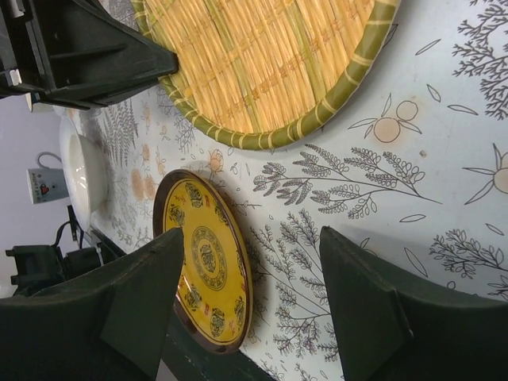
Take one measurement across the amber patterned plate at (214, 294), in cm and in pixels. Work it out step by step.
Actual size: about 14.3 cm
Edge pixels: (179, 170), (230, 352)
Apparent size = sqrt((230 - 179)^2 + (352 - 170)^2) = 189 px
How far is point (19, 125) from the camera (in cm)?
68.6
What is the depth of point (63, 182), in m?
0.608
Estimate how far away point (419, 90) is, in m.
0.119
